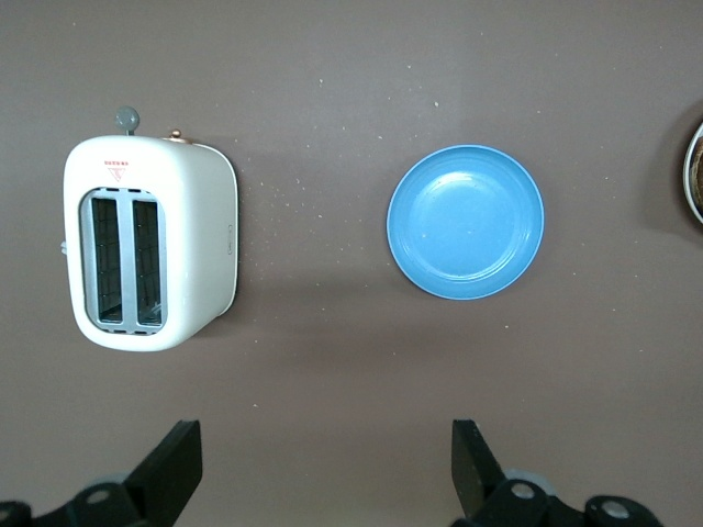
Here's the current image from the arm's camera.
[INFO] the blue plate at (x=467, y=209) L/R of the jaws: right
[INFO] the blue plate depth along approach from the jaw tips (centimeters): 40.1
[INFO] EE-frame vertical error the blue plate (centimeters; use signs: + is down): -10.5
